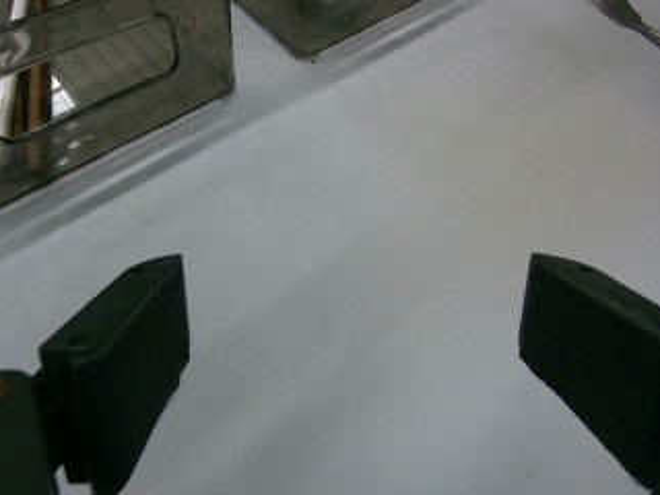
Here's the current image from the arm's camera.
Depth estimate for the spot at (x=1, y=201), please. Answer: ~0.194 metres
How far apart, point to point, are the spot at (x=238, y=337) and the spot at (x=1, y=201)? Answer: ~0.123 metres
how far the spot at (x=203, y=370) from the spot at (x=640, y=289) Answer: ~0.208 metres
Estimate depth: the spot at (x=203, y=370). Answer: ~0.179 metres
